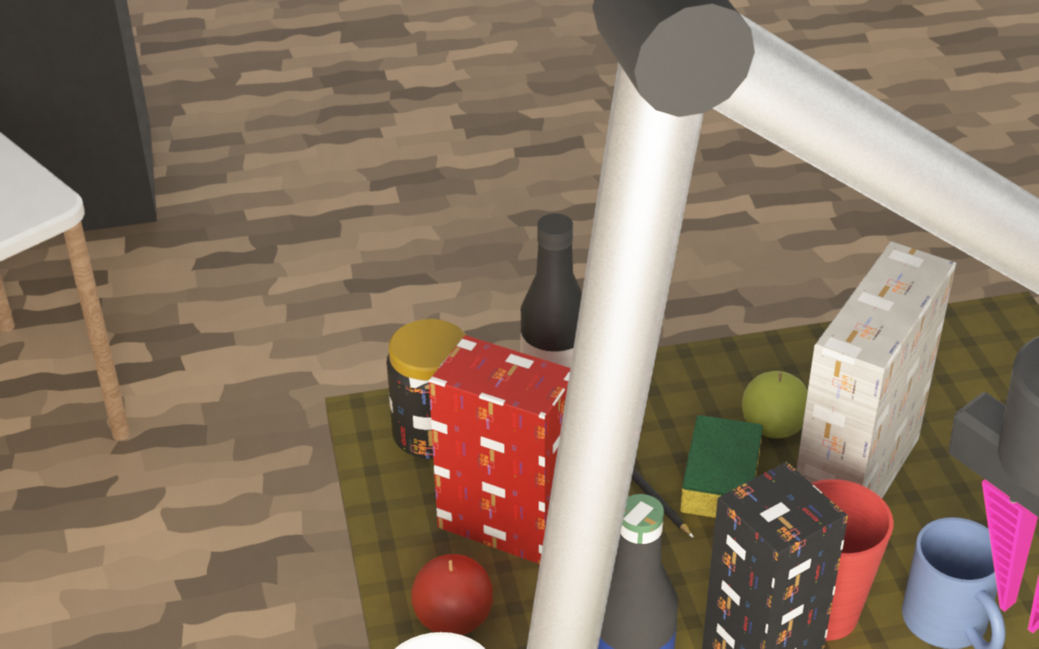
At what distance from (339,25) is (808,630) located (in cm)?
267.4

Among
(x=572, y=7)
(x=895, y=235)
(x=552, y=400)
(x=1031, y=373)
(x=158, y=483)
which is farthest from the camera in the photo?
(x=572, y=7)

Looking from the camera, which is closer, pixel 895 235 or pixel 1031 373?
pixel 1031 373

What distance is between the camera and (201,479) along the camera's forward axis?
8.177 feet

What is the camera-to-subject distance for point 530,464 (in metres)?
1.260

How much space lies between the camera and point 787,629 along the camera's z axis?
1169 millimetres

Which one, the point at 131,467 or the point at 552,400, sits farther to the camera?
the point at 131,467

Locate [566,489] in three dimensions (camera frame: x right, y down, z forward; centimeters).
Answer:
(2.5, 9.0, 85.4)

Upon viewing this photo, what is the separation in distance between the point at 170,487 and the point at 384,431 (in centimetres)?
111.6

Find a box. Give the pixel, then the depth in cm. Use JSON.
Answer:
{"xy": [876, 371], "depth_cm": 121.5}

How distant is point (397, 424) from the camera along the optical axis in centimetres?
141.6

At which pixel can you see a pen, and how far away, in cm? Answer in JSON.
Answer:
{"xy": [666, 506], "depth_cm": 137.1}

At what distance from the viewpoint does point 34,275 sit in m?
2.904

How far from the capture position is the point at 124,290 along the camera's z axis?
286.6cm

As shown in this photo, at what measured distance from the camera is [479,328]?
2.776 m

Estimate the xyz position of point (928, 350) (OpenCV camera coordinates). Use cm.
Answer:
(34.9, 2.2, 133.8)

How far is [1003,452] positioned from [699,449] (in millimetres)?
462

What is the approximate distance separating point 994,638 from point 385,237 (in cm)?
193.1

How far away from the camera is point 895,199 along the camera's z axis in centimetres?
76.3
